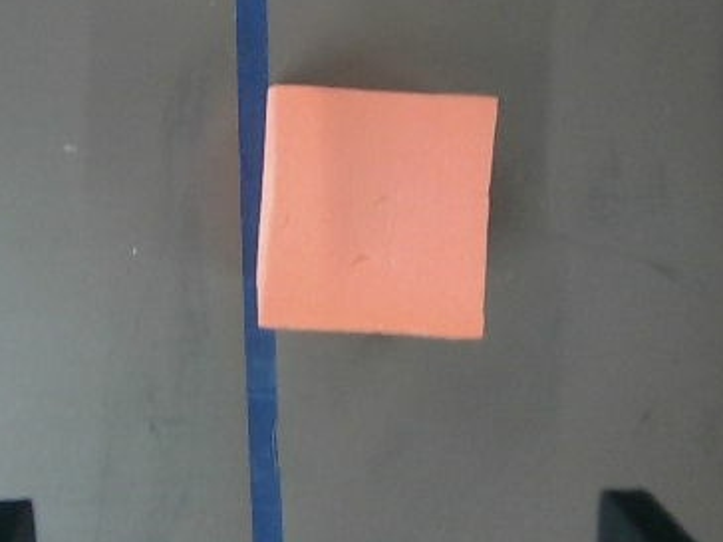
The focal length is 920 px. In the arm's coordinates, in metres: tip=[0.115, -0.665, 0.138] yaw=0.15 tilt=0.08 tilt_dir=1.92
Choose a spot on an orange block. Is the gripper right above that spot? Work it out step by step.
Orange block: pixel (378, 175)
Spot straight below the gripper: (290, 349)
Error right in the image ≈ 0.023 m
Error up in the image ≈ 0.057 m
Image right, in the arm's axes = (cos(yaw), sin(yaw)) = (cos(0.15), sin(0.15)) = (0.989, 0.149)
Image up, in the arm's axes = (-sin(yaw), cos(yaw)) = (-0.149, 0.989)
Move = error right × image right + error up × image up = 0.023 × (0.989, 0.149) + 0.057 × (-0.149, 0.989) = (0.014, 0.060) m
New position = tip + move = (0.115, -0.665) + (0.014, 0.060) = (0.129, -0.605) m
Length of the move = √(0.014² + 0.060²) = 0.062 m
Lined up (within 0.02 m)? 0.062 ≥ 0.02, so no
